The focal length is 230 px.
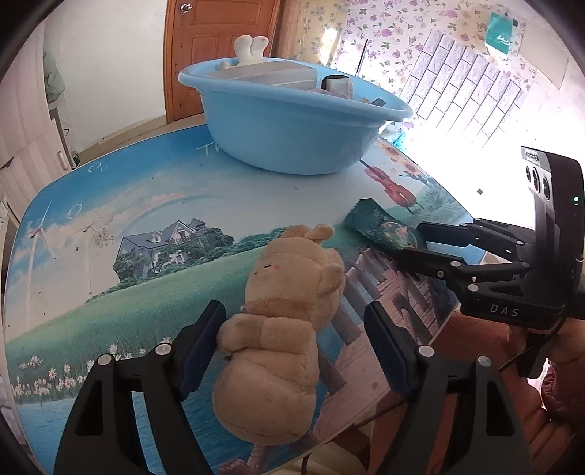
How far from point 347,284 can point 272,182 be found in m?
0.117

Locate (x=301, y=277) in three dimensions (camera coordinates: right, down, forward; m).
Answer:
(0.003, 0.015, 0.099)

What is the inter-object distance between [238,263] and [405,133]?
1.430m

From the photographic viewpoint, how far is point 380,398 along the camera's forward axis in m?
0.106

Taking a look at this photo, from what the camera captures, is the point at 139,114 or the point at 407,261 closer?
the point at 407,261

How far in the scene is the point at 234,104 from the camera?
141 millimetres

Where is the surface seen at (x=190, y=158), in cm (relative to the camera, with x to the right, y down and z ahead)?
(-11.2, -9.3, 21.2)

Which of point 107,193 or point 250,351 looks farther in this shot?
point 107,193

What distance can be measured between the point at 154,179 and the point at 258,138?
0.113m

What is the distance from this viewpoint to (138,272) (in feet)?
0.418

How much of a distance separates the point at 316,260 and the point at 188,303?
8.2 centimetres

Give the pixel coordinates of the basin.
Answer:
(292, 121)

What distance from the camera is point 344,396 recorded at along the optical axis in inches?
4.16

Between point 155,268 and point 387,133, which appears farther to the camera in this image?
point 387,133

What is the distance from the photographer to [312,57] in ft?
4.088

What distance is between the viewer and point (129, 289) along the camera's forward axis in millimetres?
119

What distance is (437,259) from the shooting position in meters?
0.140

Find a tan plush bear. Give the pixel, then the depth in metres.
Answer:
[285, 329], 0.085 metres

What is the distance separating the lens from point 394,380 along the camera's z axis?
0.068m
